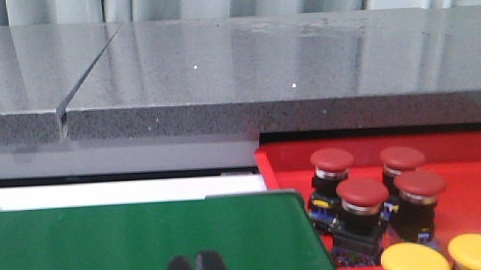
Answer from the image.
how far is the red tray at (468, 159) from the red button at (361, 191) in real life Answer: roughly 0.278 metres
i wonder if the red button at (361, 191) is wider than 0.091 metres Answer: no
Need the farther of the red tray and the yellow button at (413, 264) from the camera. Answer: the red tray
